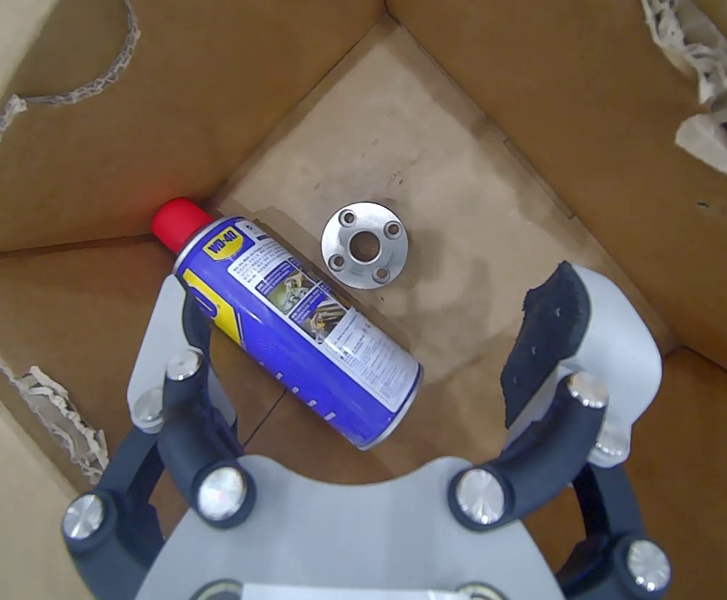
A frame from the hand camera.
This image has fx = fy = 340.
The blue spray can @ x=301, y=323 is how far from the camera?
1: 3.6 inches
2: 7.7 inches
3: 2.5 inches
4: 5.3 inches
2
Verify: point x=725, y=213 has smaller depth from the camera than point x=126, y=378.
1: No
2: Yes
2
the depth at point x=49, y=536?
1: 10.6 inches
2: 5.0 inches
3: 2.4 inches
2
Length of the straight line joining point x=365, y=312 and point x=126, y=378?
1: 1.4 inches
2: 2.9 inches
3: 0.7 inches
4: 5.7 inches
4
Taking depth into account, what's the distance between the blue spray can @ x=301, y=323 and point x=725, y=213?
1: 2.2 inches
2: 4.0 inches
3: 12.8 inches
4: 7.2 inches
4
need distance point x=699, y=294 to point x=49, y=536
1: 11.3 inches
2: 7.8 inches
1
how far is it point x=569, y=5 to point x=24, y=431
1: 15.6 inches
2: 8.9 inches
2
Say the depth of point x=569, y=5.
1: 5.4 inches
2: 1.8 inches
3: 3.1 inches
3
